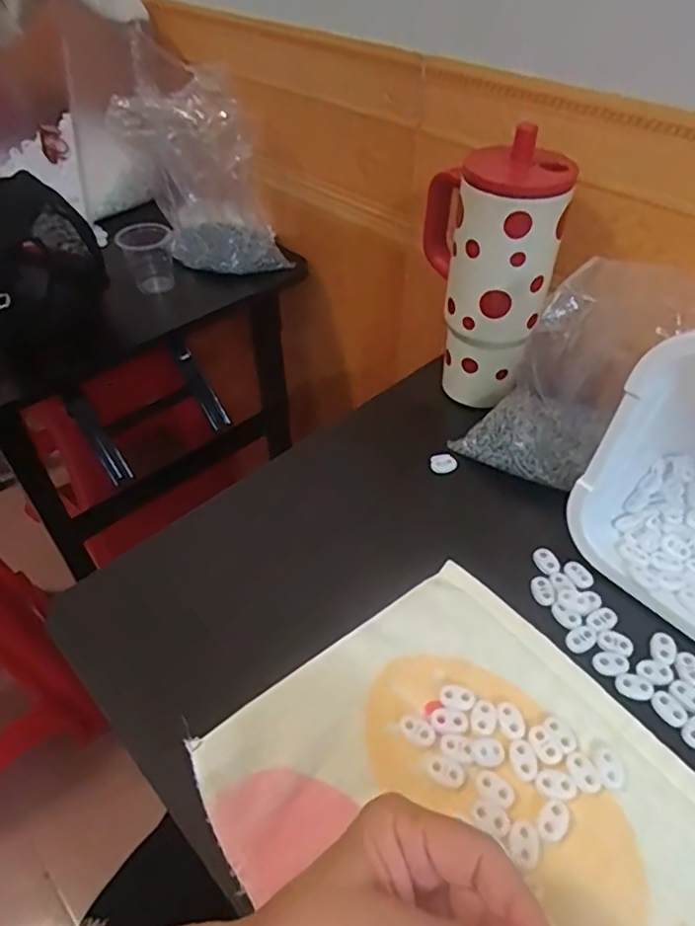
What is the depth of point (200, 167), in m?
0.670
